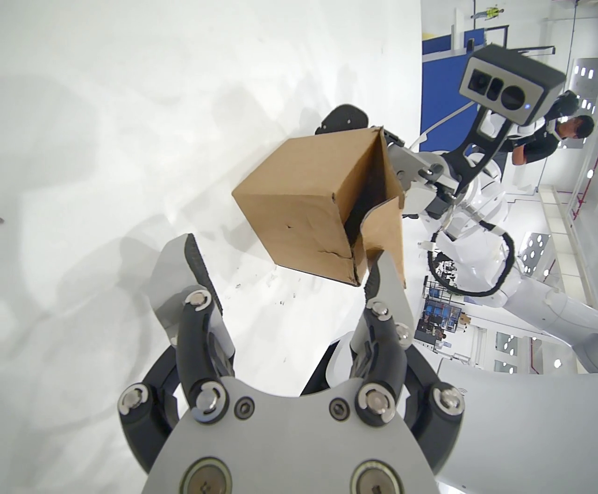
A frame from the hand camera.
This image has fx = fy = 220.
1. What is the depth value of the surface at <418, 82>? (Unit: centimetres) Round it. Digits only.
50
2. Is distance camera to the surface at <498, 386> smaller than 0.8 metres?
Yes
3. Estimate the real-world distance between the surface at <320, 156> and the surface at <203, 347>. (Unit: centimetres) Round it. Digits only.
13
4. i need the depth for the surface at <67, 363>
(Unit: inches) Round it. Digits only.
4
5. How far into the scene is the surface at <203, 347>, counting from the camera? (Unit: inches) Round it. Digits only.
3
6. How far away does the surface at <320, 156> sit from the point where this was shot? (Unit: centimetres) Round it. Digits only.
15
